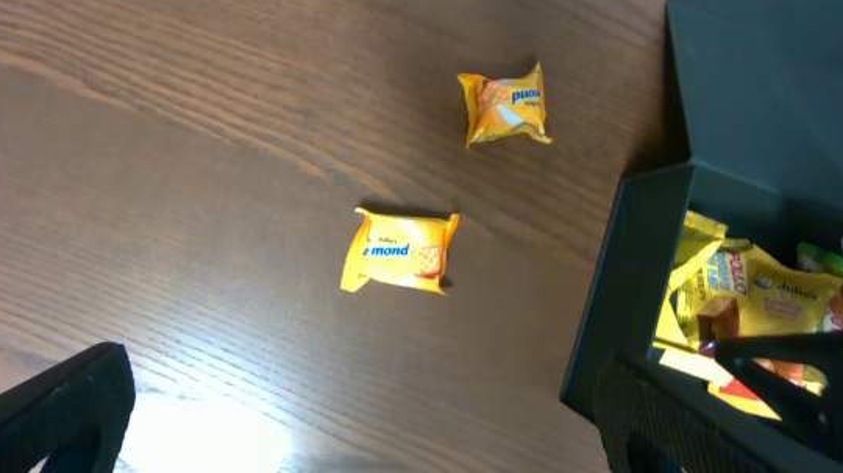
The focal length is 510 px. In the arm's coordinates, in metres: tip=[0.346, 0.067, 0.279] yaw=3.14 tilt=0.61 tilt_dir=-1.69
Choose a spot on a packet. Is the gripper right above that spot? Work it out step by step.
Packet: pixel (397, 255)
Going straight down, the gripper lands at: (327, 295)
Gap right in the picture: about 0.049 m
Gap up in the picture: about 0.029 m
Picture right, in the arm's axes = (cos(yaw), sin(yaw)) = (cos(3.14), sin(3.14)) = (-1.000, 0.002)
Picture up, in the arm's axes = (-sin(yaw), cos(yaw)) = (-0.002, -1.000)
Move = gap right * picture right + gap up * picture up = 0.049 * (-1.000, 0.002) + 0.029 * (-0.002, -1.000) = (-0.049, -0.029) m
New position = tip + move = (0.346, 0.067) + (-0.049, -0.029) = (0.297, 0.038) m
Length of the move = sqrt((-0.049)^2 + (-0.029)^2) = 0.057 m
Lined up (within 0.02 m)? 0.057 >= 0.02, so no
